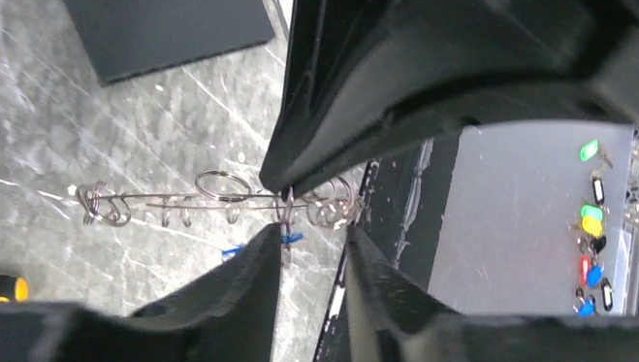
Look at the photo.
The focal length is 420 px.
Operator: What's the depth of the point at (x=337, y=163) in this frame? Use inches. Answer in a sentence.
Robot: The z-distance from the camera to the point at (x=337, y=163) is 5.4 inches.
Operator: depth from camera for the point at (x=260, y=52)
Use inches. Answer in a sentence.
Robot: The point at (x=260, y=52) has a depth from the camera of 16.5 inches.
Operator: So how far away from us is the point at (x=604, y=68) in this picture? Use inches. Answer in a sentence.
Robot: In camera coordinates, the point at (x=604, y=68) has a depth of 2.8 inches.
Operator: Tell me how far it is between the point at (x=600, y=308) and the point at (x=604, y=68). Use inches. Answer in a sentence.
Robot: The segment joining the point at (x=600, y=308) and the point at (x=604, y=68) has a length of 28.5 inches.
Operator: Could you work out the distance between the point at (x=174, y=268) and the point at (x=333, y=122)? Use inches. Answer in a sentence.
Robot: The point at (x=174, y=268) and the point at (x=333, y=122) sit about 11.7 inches from each other.
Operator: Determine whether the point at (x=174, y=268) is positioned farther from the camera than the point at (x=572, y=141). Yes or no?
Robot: No.
